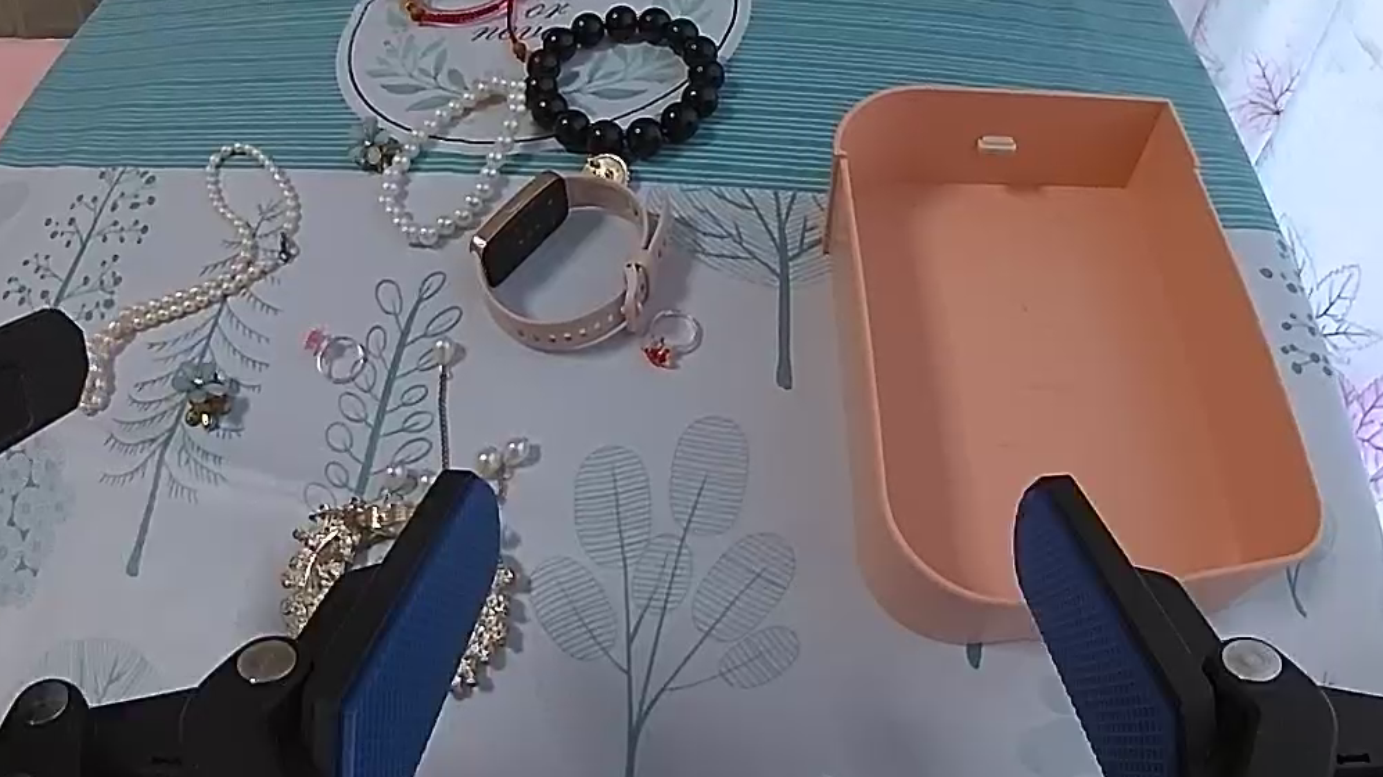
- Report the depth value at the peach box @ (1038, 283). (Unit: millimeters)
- About 295 mm
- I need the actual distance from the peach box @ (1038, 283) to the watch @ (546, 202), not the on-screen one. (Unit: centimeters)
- About 17.8 cm
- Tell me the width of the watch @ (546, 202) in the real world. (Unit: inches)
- About 2.7 in
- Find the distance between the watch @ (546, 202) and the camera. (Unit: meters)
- About 0.294 m
